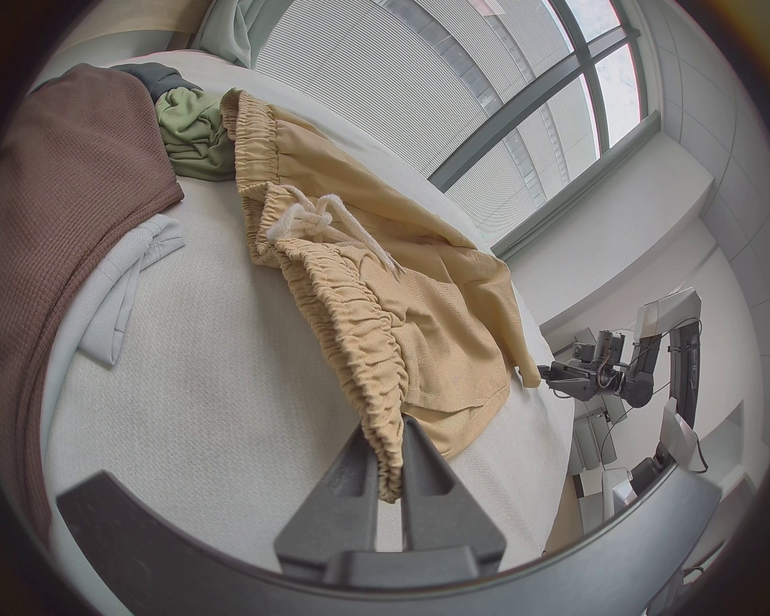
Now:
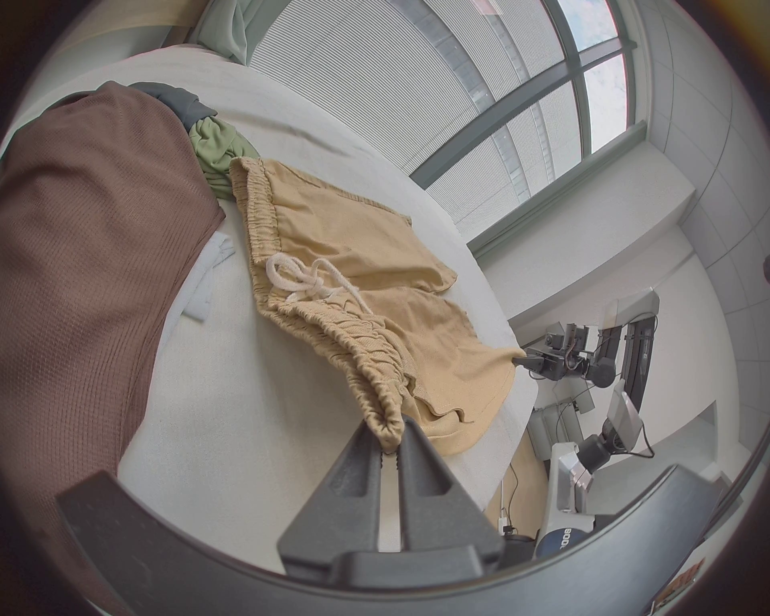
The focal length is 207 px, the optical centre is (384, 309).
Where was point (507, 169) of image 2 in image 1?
[520, 173]
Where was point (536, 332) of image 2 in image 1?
[563, 340]
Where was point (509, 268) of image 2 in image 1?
[530, 275]
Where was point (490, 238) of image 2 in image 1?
[509, 244]
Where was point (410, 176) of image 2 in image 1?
[427, 179]
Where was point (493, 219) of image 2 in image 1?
[511, 226]
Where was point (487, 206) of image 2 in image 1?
[504, 212]
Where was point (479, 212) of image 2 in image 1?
[496, 218]
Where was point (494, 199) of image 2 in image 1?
[511, 204]
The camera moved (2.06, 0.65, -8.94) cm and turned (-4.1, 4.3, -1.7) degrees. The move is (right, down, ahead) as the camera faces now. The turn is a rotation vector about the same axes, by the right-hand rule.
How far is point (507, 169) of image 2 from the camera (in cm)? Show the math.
Match in image 1: (520, 173)
Lens distortion: too large to triangulate
Depth by eye ≈ 133.7 cm
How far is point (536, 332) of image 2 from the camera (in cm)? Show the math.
Match in image 1: (563, 340)
Lens distortion: too large to triangulate
Depth by eye ≈ 208.4 cm
